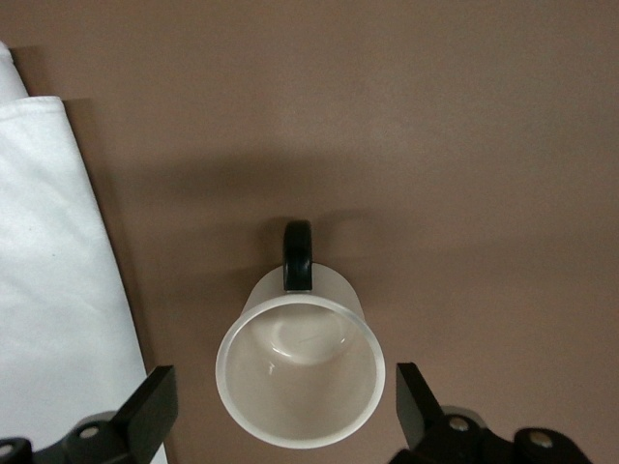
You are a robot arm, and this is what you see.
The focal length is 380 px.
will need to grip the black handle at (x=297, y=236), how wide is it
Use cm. 1.6 cm
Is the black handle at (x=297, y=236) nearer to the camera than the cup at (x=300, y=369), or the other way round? The black handle
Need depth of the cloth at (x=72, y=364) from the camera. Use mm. 299 mm
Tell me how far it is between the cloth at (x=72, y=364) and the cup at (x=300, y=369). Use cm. 18.5 cm
